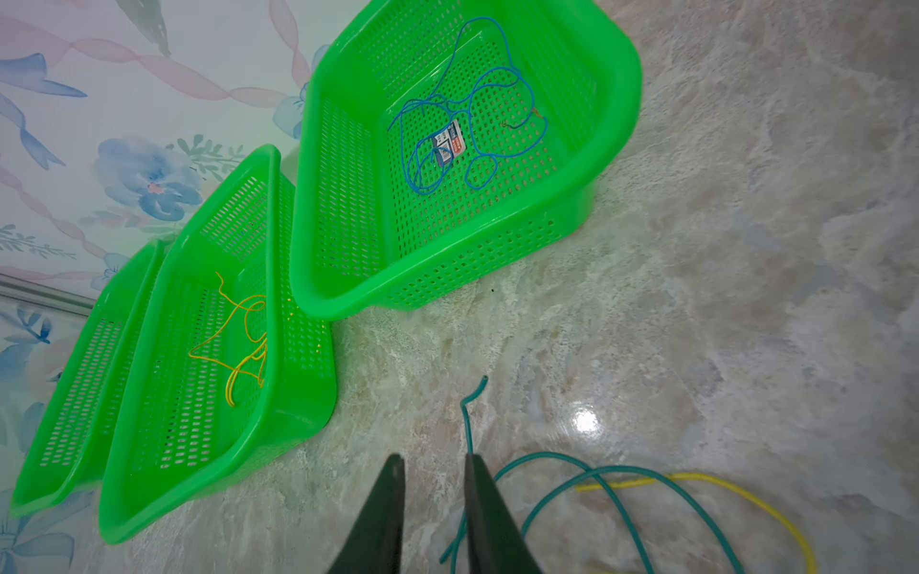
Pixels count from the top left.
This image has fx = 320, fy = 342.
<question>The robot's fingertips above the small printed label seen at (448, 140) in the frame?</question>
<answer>no</answer>
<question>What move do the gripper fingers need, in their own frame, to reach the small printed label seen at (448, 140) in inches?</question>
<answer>0.3 to the right / 2.5 up / 13.3 forward</answer>
